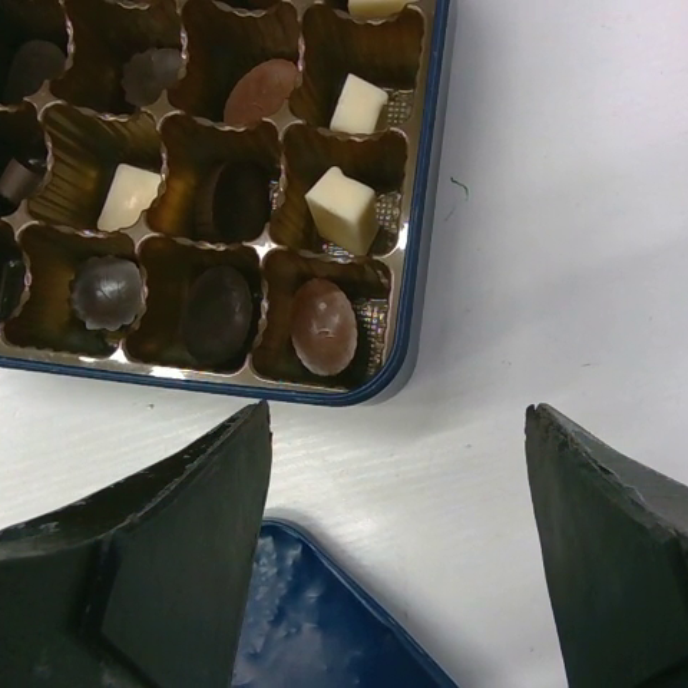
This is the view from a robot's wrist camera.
Give the 3D distance separating the chocolate at pixel (340,205) and the blue lid at pixel (316,631). I need it in inches.
6.2 inches
0.5 inches of clearance, enough for the chocolate?
no
Need to know the nearer one: the blue lid or the dark blue box.
the dark blue box
